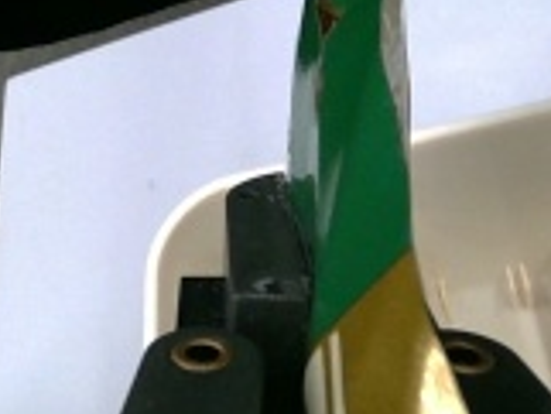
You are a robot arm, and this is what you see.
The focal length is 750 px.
Compared to the glossy green-gold foil pouch located at (357, 162), how much farther from the lens is the spot at (261, 76) (centimeters)? Number only.
26.7
Compared to the spot at (172, 412), how much farther from the lens is the spot at (90, 357) (centimeters)? Number only.
22.8
Compared to the spot at (463, 268), how much farther from the lens is the spot at (131, 186) (centimeters)? Number only.
8.6
Is the camera more than 40 cm away from the spot at (53, 405)?
no
From this vantage point, how far off is the spot at (484, 313) (centimeters)? Number only.
25.3
what's the real distance the spot at (261, 76) to the glossy green-gold foil pouch located at (357, 162)
Report lengths in centimeters. Number only.
27.3
